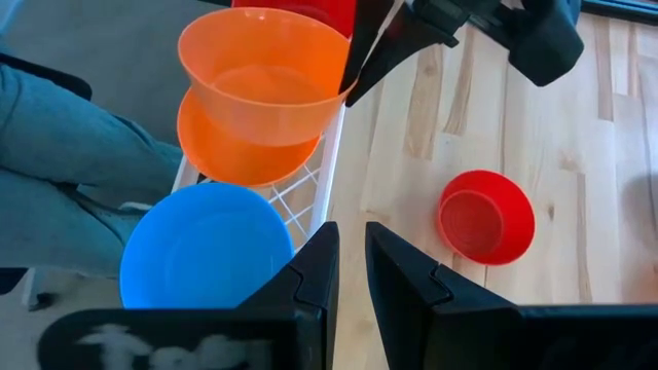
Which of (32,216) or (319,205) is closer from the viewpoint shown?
(319,205)

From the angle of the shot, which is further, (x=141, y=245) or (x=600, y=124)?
(x=600, y=124)

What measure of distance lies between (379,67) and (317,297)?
0.179 meters

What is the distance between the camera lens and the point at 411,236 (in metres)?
0.442

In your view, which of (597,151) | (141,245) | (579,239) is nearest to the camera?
(141,245)

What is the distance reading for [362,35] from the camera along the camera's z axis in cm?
19.5

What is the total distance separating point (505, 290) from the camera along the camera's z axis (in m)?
0.424

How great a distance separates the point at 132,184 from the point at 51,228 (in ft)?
0.629

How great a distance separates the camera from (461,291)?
0.065m

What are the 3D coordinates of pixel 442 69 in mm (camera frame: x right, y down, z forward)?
(180, -179, 523)

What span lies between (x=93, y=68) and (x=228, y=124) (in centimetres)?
163.5

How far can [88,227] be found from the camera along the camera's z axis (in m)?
0.740

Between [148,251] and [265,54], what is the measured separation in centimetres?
17.5

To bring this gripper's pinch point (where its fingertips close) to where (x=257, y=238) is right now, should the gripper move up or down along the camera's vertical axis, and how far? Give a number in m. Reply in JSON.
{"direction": "down", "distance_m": 0.024}

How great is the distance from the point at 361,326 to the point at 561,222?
30.7cm

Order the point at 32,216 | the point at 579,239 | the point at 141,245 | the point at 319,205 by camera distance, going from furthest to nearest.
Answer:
the point at 32,216 → the point at 579,239 → the point at 319,205 → the point at 141,245

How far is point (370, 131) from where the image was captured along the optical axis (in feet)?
1.595

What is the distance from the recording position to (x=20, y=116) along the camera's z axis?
0.625 metres

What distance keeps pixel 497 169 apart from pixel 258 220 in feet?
1.214

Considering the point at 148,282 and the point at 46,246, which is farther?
the point at 46,246

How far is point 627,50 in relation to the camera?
54.4 cm

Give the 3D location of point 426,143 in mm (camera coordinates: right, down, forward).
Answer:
(142, -58, 483)

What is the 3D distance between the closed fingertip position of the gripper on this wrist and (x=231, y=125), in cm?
13.5

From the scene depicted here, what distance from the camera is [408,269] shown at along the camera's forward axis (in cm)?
7.5

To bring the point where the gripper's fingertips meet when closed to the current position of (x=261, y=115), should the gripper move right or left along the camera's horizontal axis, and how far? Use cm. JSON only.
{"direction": "left", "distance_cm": 4.9}

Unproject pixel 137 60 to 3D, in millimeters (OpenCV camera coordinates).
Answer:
(-840, -544, 1465)

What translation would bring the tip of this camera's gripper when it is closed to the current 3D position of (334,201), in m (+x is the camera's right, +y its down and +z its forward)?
(-0.001, 0.006, 0.344)
